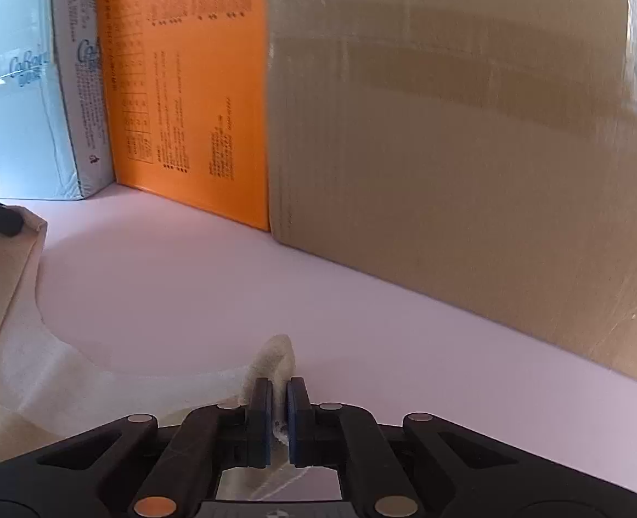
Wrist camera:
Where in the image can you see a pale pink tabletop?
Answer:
(189, 285)
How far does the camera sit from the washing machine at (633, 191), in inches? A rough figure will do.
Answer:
not found
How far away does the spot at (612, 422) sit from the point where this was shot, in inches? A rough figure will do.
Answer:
roughly 6 inches
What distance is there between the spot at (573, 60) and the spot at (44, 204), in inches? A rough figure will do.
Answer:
roughly 17 inches
